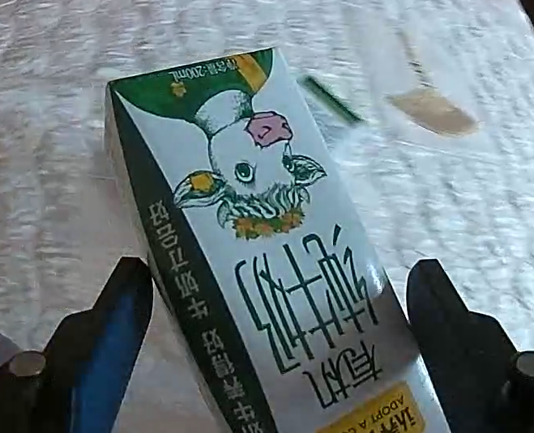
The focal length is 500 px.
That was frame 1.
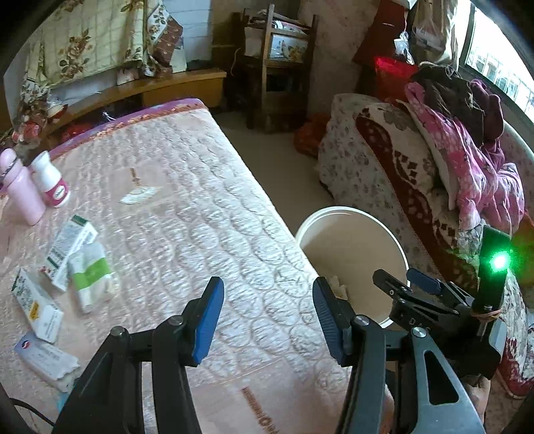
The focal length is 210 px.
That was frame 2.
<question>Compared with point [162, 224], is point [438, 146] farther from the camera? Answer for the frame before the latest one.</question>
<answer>Yes</answer>
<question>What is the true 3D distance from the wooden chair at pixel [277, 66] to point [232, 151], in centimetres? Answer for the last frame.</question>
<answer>107.3</answer>
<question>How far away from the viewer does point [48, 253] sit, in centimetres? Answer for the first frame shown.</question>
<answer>21.5</answer>
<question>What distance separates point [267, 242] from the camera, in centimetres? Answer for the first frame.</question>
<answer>10.6</answer>
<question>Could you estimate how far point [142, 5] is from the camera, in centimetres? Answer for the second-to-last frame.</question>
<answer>29.9</answer>
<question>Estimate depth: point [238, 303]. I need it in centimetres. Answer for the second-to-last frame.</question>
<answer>10.1</answer>
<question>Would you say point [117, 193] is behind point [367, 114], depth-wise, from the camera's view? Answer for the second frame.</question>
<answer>No</answer>
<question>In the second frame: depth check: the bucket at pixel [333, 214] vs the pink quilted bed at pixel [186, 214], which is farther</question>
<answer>bucket</answer>
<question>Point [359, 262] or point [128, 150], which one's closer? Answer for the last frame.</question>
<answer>point [128, 150]</answer>
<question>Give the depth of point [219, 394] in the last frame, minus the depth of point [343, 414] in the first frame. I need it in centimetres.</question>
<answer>4.1</answer>
